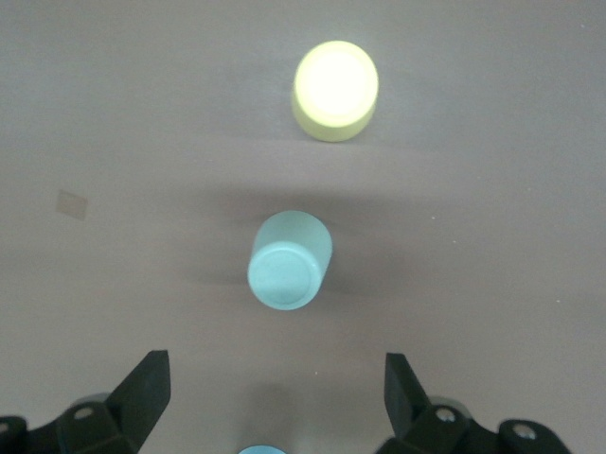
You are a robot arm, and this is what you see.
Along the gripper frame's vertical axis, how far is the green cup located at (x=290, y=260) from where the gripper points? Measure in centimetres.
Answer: 2.2 centimetres up
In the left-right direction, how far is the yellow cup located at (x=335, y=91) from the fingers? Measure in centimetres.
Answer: 3.2 centimetres right
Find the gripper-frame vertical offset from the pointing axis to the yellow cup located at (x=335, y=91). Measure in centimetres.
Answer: 14.2 centimetres up
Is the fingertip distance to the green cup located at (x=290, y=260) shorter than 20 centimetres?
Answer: Yes
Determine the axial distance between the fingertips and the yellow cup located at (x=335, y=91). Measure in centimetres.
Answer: 10.1 centimetres
